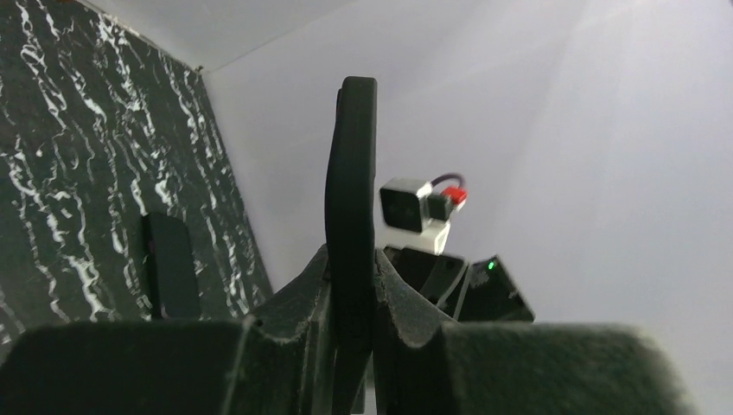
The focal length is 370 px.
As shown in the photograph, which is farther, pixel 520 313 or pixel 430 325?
pixel 520 313

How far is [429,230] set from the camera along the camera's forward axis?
32.2 centimetres

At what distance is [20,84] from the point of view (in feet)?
1.29

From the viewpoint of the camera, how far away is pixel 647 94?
65.3 cm

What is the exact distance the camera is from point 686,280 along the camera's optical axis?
647 mm

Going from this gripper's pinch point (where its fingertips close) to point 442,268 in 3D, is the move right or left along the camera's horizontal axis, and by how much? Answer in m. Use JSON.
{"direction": "right", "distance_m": 0.063}

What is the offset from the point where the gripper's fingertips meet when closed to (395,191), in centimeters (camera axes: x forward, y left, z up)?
(17.5, -3.3, 3.5)

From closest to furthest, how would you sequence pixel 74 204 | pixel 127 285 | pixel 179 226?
pixel 74 204, pixel 127 285, pixel 179 226

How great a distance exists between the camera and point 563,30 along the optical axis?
0.69m

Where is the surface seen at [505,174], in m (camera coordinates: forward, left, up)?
(0.714, -0.278, 0.071)

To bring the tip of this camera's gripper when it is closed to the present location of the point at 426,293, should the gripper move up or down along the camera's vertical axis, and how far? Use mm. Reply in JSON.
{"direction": "down", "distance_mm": 40}

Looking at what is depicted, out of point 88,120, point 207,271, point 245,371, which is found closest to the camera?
point 245,371

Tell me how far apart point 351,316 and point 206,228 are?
573mm

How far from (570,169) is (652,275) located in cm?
23.4

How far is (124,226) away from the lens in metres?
0.46

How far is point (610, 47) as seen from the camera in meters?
0.67

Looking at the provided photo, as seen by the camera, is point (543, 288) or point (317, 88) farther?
point (317, 88)

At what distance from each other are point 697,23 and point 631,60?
0.11 m

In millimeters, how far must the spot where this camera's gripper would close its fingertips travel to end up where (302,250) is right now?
666

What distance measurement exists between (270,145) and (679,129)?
77.5 cm

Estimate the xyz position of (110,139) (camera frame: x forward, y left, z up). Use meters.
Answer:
(0.485, 0.327, 0.094)

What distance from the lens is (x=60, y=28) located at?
18.72 inches

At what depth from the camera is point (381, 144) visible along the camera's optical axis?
0.77 meters

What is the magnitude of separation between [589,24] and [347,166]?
2.593ft

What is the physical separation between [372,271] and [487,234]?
0.67 metres

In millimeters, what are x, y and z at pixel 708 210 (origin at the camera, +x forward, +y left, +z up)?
(633, -598, 1)
